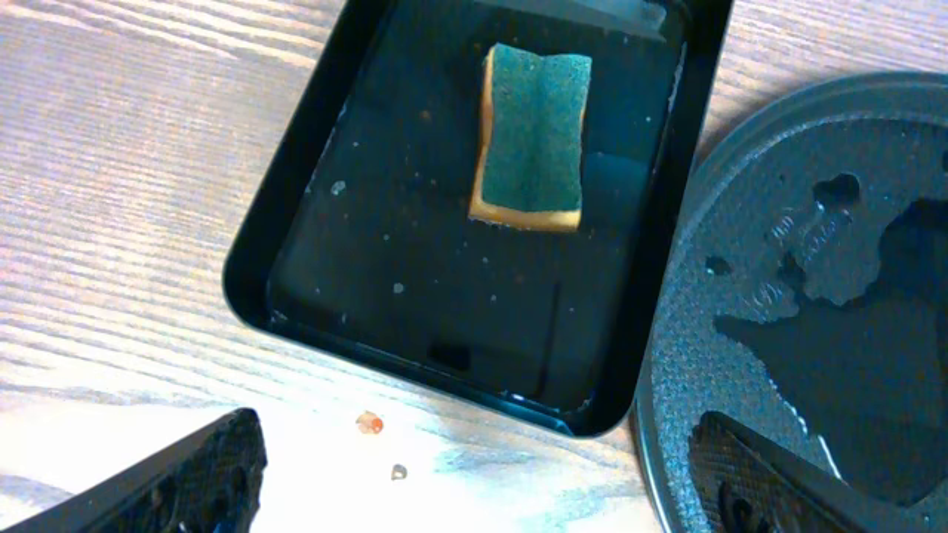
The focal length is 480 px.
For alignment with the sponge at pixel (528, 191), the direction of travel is right.
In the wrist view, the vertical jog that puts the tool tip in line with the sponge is 0.002 meters up.
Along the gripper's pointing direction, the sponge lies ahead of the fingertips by 0.157 meters.
